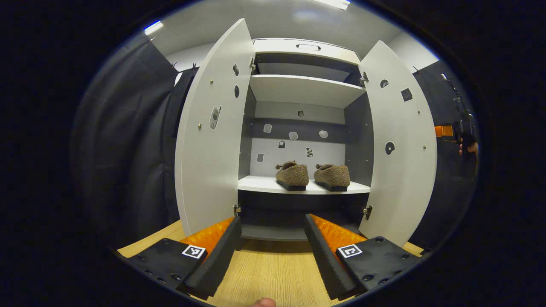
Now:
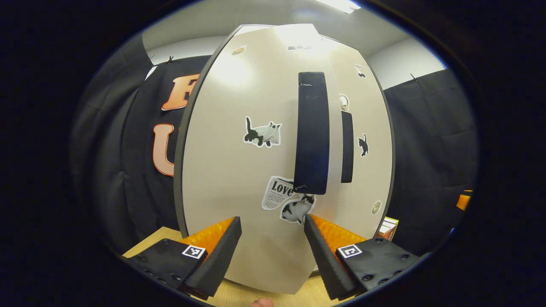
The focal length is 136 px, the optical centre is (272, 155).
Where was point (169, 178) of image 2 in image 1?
hidden
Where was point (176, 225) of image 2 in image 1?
hidden
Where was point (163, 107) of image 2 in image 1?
hidden
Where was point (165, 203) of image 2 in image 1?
hidden
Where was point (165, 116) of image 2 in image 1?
hidden
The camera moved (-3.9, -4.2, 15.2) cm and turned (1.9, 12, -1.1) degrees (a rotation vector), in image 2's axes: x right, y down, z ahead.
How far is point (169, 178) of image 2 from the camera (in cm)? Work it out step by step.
In image 1: hidden, so can't triangulate
Depth ~ 62.3 cm
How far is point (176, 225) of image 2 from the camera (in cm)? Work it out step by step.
In image 1: hidden, so can't triangulate
Depth ~ 61.3 cm
